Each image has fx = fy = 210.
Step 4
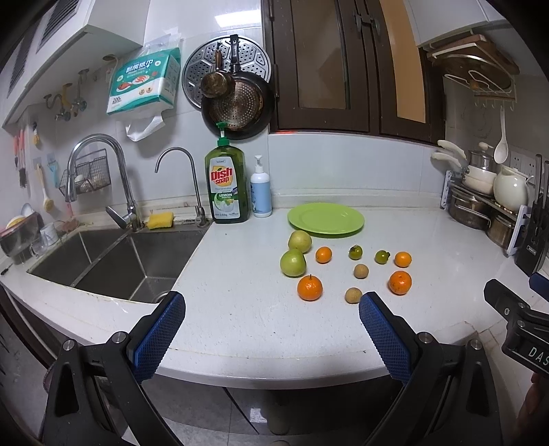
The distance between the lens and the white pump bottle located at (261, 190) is 60.5 cm.
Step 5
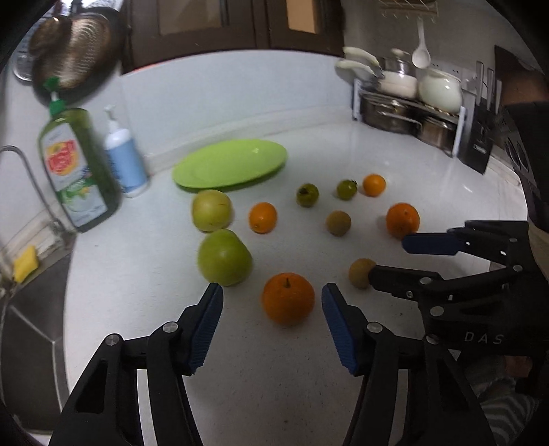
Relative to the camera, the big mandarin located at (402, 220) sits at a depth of 19.9 cm.
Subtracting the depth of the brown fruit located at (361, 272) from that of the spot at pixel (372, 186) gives 10.5 cm.
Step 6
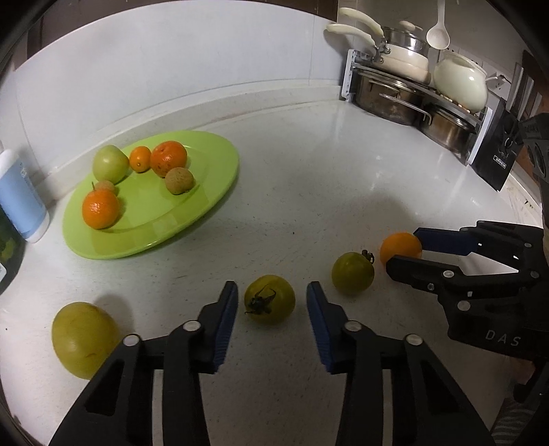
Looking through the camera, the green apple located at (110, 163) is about 18.2 cm away.
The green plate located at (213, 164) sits 21.3 cm from the camera.
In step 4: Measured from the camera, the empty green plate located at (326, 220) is 59.6 cm away.
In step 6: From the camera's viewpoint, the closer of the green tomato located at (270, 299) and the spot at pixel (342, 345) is the spot at pixel (342, 345).
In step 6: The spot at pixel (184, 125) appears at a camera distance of 30.3 cm.
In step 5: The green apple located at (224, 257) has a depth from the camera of 16.4 cm.
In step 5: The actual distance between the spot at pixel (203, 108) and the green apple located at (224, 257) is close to 41.3 cm.
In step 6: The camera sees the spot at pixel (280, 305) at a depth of 10.8 cm.
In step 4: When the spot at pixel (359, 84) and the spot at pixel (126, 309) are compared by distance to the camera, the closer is the spot at pixel (126, 309).
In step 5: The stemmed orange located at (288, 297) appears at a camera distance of 14.1 cm.
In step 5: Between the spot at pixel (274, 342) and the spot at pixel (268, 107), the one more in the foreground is the spot at pixel (274, 342).
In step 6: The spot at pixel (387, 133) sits 35.8 cm from the camera.
